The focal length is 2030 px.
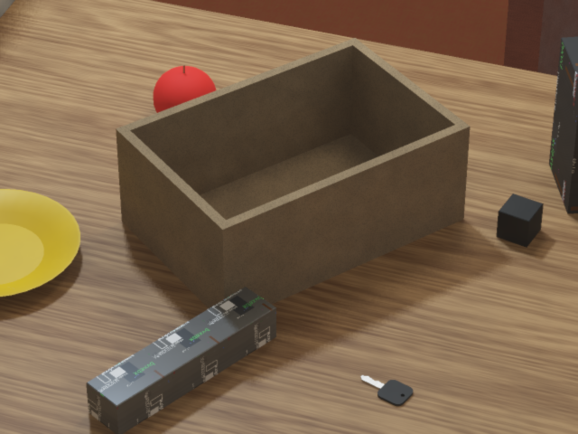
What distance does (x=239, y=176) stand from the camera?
219.1 centimetres

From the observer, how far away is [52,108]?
7.552ft

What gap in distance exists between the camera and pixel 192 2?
4115mm

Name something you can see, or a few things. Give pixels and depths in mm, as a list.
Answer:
- box (181,361): 1908 mm
- cube (519,220): 2088 mm

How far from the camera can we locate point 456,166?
2089mm

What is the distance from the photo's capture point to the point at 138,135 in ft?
6.801

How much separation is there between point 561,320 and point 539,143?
0.299 metres

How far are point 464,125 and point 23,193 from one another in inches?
18.51

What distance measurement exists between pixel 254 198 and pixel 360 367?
285 millimetres

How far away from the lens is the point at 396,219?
2078 millimetres

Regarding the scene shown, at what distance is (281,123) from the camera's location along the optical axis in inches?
86.05

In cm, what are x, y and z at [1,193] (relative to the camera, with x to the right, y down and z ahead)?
(-30.4, -2.4, 214.6)

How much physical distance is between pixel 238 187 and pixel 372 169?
0.215 meters

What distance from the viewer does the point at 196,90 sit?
7.317 ft

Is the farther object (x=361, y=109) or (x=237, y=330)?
(x=361, y=109)

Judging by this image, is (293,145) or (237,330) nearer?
(237,330)

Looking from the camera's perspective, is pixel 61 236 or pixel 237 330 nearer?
pixel 237 330

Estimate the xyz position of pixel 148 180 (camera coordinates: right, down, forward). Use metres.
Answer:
(-0.141, -0.037, 2.041)
